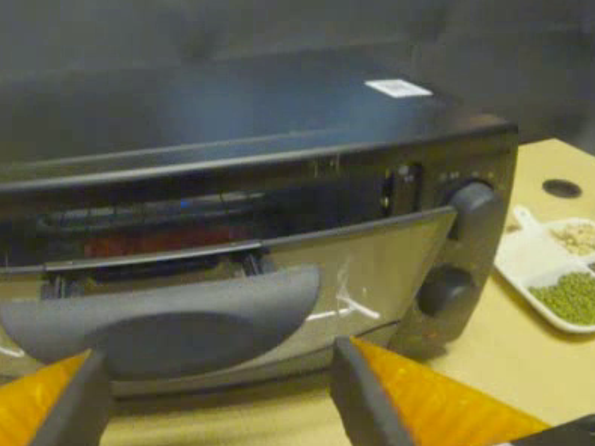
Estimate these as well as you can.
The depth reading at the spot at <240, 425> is 299mm.
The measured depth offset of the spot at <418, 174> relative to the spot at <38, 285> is 93mm.
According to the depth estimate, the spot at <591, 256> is 424mm from the camera.
